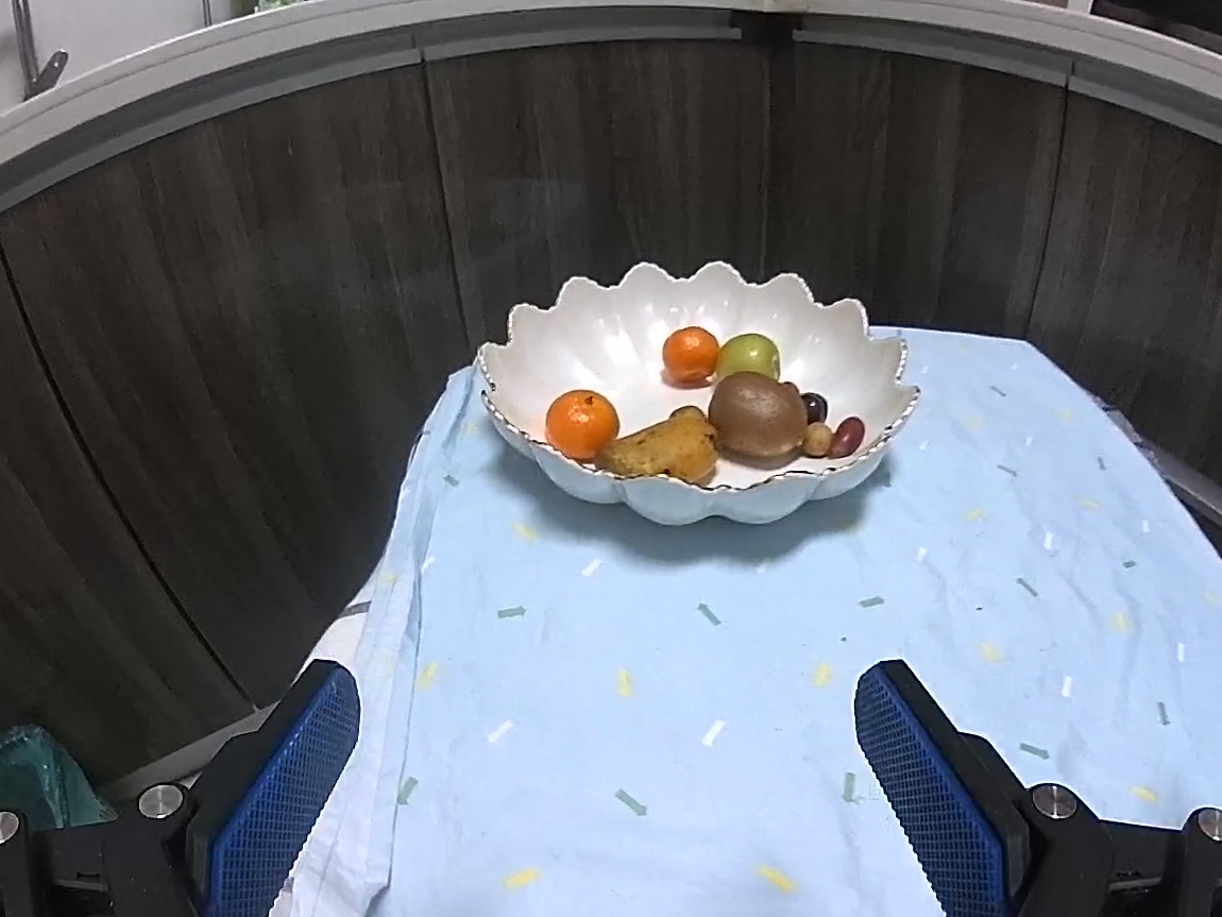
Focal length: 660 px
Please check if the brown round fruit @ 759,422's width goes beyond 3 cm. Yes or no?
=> yes
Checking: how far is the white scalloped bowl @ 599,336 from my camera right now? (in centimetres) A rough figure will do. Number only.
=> 50
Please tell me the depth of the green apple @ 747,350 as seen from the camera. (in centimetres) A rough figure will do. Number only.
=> 45
